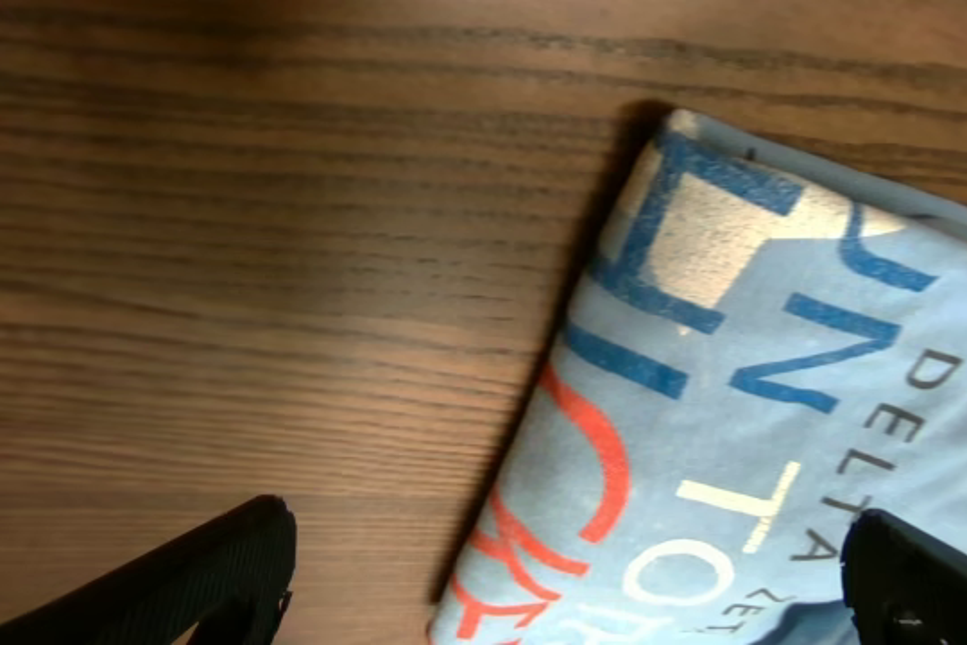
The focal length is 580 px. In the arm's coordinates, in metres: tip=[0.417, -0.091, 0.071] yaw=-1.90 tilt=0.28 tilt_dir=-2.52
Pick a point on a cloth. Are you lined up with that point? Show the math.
Cloth: at (828, 357)
Where the gripper would land: (505, 285)
Offset right in the picture ≈ 0.076 m
Offset up in the picture ≈ -0.008 m
Picture right, in the arm's axes = (cos(yaw), sin(yaw)) = (cos(-1.90), sin(-1.90)) = (-0.323, -0.946)
Picture up, in the arm's axes = (-sin(yaw), cos(yaw)) = (0.946, -0.323)
Move = offset right * picture right + offset up * picture up = 0.076 * (-0.323, -0.946) + (-0.008) * (0.946, -0.323) = (-0.032, -0.069) m
New position = tip + move = (0.417, -0.091) + (-0.032, -0.069) = (0.385, -0.160) m
Length of the move = sqrt((-0.032)^2 + (-0.069)^2) = 0.076 m
Lined up (within 0.02 m)? 0.076 >= 0.02, so no
